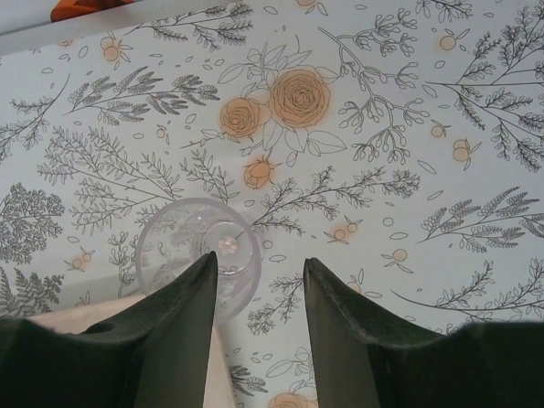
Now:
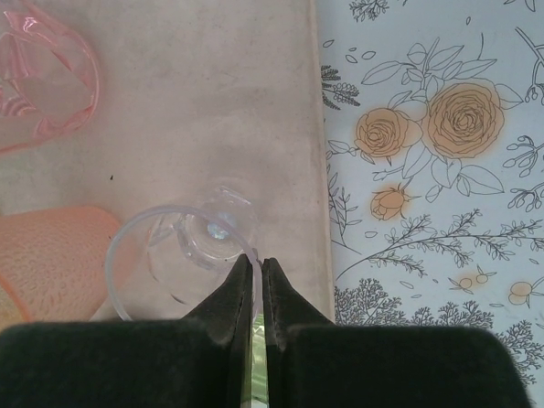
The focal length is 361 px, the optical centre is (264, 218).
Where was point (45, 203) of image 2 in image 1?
out of view
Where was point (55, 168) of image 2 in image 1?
out of view
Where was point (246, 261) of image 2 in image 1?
on the gripper
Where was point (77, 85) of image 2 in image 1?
out of view
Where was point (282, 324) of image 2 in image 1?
on the gripper
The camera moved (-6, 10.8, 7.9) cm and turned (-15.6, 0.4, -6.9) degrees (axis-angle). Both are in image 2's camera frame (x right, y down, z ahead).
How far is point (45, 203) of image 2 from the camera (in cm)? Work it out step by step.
Same point in image 1: out of view, so can't triangulate
Estimated depth: about 23.1 cm
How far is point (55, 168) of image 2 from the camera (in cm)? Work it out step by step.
Same point in image 1: out of view, so can't triangulate
Estimated depth: about 22.3 cm
